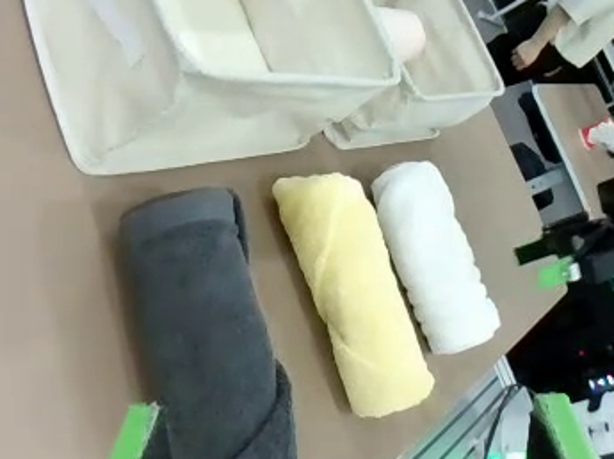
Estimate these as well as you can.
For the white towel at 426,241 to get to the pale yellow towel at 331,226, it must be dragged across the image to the left.
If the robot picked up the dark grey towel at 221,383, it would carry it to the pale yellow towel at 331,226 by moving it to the right in the frame.
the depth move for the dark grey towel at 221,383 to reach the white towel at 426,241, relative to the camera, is farther
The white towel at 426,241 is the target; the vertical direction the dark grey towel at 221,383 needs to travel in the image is up.
